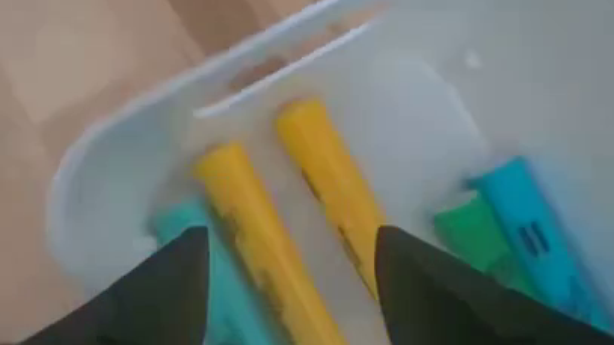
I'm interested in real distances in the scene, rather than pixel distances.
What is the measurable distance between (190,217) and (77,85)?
68mm

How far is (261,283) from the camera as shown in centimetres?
15.7

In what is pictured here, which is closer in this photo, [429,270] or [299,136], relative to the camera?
[429,270]

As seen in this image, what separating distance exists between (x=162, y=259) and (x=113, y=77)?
114 mm

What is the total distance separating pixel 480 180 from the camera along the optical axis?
0.173 m

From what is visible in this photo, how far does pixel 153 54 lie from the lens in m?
0.176

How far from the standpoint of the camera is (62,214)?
0.304 feet

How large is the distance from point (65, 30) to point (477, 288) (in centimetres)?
16.5

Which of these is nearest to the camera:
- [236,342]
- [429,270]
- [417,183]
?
[429,270]

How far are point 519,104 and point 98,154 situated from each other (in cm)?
13.0

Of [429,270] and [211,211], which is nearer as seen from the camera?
[429,270]

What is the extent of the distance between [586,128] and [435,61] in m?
0.061

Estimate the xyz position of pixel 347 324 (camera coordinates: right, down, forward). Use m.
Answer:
(0.013, 0.052, 0.171)

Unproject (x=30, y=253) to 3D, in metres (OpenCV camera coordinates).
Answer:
(-0.099, 0.029, 0.164)

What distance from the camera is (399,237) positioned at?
0.101 metres

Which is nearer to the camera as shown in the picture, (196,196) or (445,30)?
(196,196)

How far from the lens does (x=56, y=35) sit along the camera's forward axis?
0.562 feet

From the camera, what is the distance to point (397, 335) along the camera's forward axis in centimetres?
9.6

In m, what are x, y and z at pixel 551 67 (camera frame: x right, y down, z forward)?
(0.067, -0.029, 0.143)

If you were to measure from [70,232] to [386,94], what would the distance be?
12.4cm

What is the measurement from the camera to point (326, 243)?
175mm

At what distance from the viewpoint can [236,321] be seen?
0.505 ft

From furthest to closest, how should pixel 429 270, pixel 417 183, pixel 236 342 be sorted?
pixel 417 183, pixel 236 342, pixel 429 270
